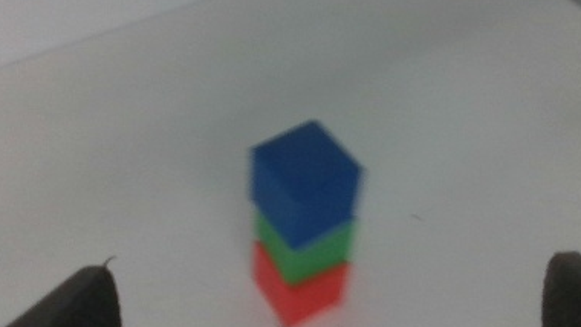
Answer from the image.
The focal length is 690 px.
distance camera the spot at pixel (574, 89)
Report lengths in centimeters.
roughly 64.8 cm

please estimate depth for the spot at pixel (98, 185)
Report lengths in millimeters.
roughly 569 mm

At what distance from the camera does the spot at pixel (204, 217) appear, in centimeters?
roughly 55.1 cm

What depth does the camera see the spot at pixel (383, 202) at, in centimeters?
roughly 56.3 cm

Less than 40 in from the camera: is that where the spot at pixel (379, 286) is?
yes

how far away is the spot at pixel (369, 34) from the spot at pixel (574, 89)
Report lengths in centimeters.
roughly 20.4 cm

